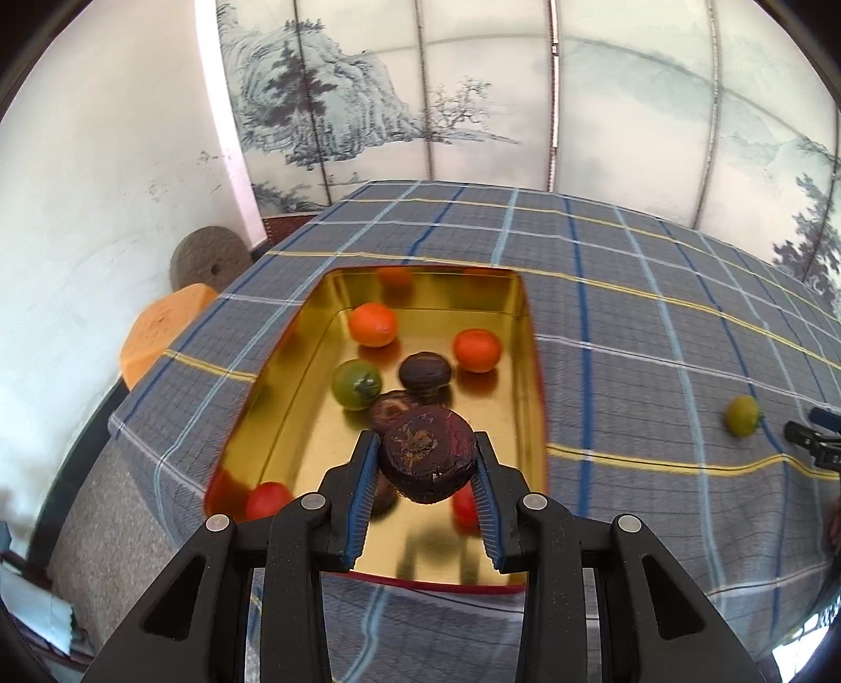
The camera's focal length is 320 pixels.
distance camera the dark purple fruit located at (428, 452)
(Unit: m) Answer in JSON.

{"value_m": 0.105}

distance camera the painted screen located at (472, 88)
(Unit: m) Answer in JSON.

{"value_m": 0.755}

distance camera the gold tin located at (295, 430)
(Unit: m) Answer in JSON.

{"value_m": 0.222}

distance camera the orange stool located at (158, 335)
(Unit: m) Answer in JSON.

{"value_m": 0.606}

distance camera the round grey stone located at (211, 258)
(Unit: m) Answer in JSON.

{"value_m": 1.262}

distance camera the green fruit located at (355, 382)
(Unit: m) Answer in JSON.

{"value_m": 0.212}

